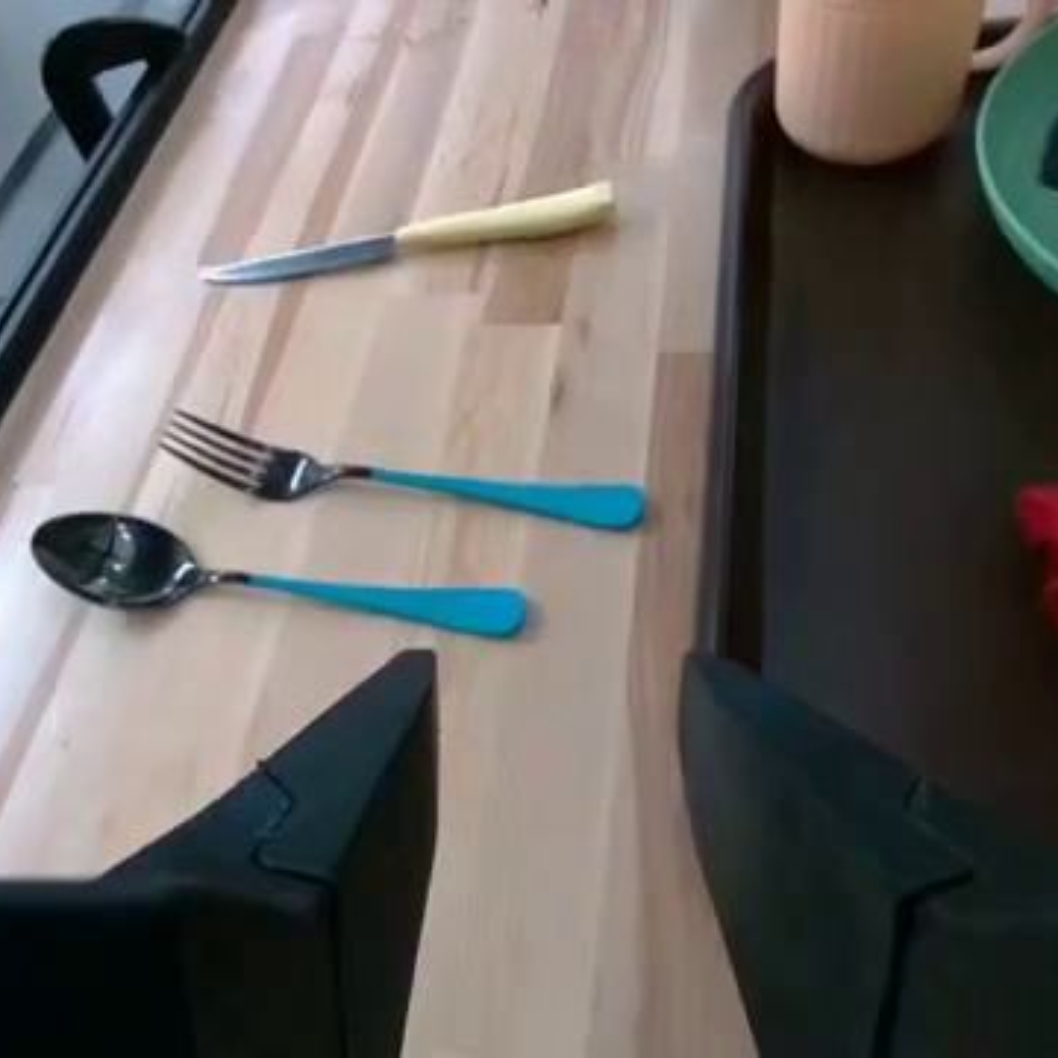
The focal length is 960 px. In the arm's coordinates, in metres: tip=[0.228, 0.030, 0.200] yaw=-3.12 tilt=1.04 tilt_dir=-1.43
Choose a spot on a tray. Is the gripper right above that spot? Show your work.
Tray: at (927, 392)
Where the gripper would land: (665, 1051)
Error right in the image ≈ 0.126 m
Error up in the image ≈ 0.219 m
Image right, in the arm's axes = (cos(yaw), sin(yaw)) = (cos(-3.12), sin(-3.12)) = (-1.000, -0.022)
Image up, in the arm's axes = (-sin(yaw), cos(yaw)) = (0.022, -1.000)
Move = error right · image right + error up · image up = 0.126 · (-1.000, -0.022) + 0.219 · (0.022, -1.000) = (-0.121, -0.222) m
Goal = tip + move = (0.228, 0.030) + (-0.121, -0.222) = (0.107, -0.192) m
Length of the move = √((-0.121)² + (-0.222)²) = 0.253 m
Lined up (within 0.02 m)? 0.253 ≥ 0.02, so no
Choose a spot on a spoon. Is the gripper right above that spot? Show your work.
Spoon: at (116, 559)
Where the gripper would land: (665, 1051)
Error right in the image ≈ -0.193 m
Error up in the image ≈ 0.175 m
Image right, in the arm's axes = (cos(yaw), sin(yaw)) = (cos(-3.12), sin(-3.12)) = (-1.000, -0.022)
Image up, in the arm's axes = (-sin(yaw), cos(yaw)) = (0.022, -1.000)
Move = error right · image right + error up · image up = -0.193 · (-1.000, -0.022) + 0.175 · (0.022, -1.000) = (0.197, -0.171) m
Goal = tip + move = (0.228, 0.030) + (0.197, -0.171) = (0.425, -0.141) m
Length of the move = √(0.197² + (-0.171)²) = 0.261 m
Lined up (within 0.02 m)? 0.261 ≥ 0.02, so no
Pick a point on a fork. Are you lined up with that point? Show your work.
Fork: at (274, 471)
Where the gripper would land: (665, 1051)
Error right in the image ≈ -0.138 m
Error up in the image ≈ 0.223 m
Image right, in the arm's axes = (cos(yaw), sin(yaw)) = (cos(-3.12), sin(-3.12)) = (-1.000, -0.022)
Image up, in the arm's axes = (-sin(yaw), cos(yaw)) = (0.022, -1.000)
Move = error right · image right + error up · image up = -0.138 · (-1.000, -0.022) + 0.223 · (0.022, -1.000) = (0.143, -0.220) m
Goal = tip + move = (0.228, 0.030) + (0.143, -0.220) = (0.371, -0.190) m
Length of the move = √(0.143² + (-0.220)²) = 0.262 m
Lined up (within 0.02 m)? 0.262 ≥ 0.02, so no
